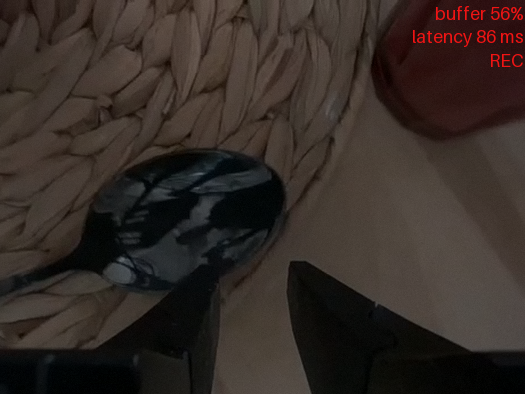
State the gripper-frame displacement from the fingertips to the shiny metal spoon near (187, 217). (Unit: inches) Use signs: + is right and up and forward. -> [-1, 0, 1]
